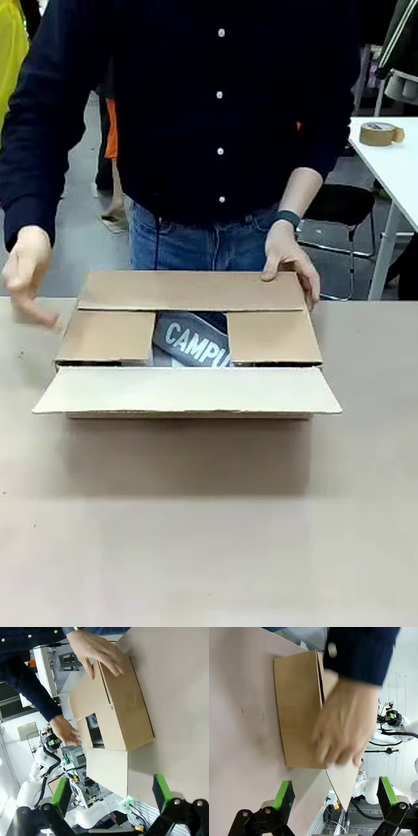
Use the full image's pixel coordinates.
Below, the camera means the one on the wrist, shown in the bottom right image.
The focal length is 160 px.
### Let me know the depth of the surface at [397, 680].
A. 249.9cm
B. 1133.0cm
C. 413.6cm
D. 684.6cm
A. 249.9cm

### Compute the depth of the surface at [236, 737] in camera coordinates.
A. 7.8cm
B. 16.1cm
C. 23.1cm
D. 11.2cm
C. 23.1cm

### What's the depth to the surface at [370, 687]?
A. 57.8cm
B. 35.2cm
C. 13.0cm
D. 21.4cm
D. 21.4cm

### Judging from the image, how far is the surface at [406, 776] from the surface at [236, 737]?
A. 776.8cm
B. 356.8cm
B. 356.8cm

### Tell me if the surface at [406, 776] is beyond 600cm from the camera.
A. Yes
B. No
B. No

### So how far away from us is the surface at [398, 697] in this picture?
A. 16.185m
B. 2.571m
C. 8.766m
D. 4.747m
B. 2.571m

